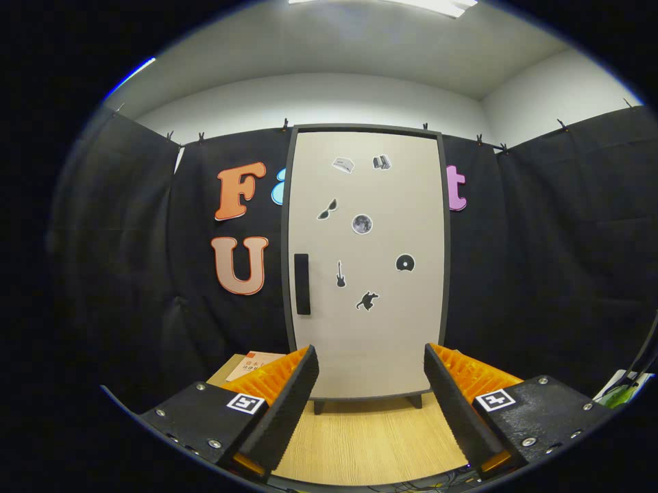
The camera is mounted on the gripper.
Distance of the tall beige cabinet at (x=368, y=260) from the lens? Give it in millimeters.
Maybe 452 mm.
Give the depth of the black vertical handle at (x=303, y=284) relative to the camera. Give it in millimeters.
Approximately 451 mm.
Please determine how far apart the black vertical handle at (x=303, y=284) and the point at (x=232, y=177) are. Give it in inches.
The distance is about 35 in.
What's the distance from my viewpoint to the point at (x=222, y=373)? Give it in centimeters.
Its depth is about 74 cm.
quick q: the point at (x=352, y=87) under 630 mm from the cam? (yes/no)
No
